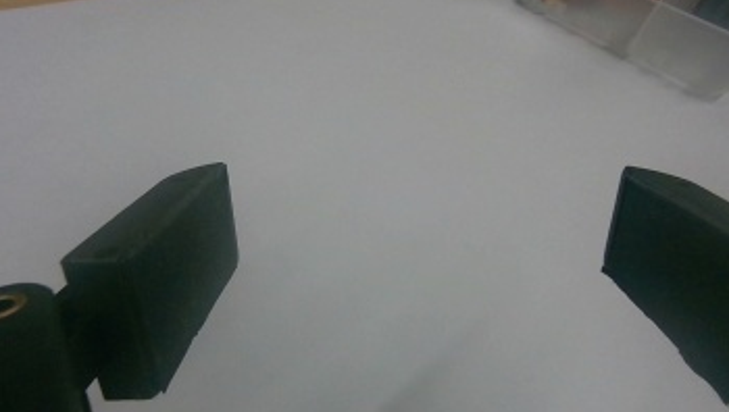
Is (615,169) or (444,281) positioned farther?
(615,169)

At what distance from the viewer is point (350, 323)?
176mm

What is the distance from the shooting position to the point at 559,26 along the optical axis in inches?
16.31

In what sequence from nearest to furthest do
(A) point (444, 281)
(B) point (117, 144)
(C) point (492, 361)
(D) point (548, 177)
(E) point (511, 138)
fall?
1. (C) point (492, 361)
2. (A) point (444, 281)
3. (B) point (117, 144)
4. (D) point (548, 177)
5. (E) point (511, 138)

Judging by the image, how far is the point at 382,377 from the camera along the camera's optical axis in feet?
0.53

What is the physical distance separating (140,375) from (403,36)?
33.1cm

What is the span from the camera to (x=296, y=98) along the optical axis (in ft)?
0.90

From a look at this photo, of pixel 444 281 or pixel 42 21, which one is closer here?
pixel 444 281

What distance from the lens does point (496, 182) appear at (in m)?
0.25

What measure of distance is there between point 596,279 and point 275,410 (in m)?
0.15

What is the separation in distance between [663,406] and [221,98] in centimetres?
26.0

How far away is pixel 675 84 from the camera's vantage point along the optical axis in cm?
36.2

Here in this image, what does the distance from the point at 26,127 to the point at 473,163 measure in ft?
0.74

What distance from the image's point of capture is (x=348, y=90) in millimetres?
289

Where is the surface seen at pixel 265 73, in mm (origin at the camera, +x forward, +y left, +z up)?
(289, 62, 83)

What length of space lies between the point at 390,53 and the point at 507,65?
3.66 inches

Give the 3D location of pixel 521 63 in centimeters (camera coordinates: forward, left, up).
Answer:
(35.1, -12.5, 11.4)

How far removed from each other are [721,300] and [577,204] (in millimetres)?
187

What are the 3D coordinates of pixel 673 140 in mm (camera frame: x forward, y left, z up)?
(305, -219, 46)

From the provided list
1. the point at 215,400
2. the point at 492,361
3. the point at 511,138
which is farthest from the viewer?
the point at 511,138

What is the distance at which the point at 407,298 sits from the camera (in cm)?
18.7

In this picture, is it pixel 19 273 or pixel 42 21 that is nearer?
pixel 19 273

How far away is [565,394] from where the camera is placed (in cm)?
16.7
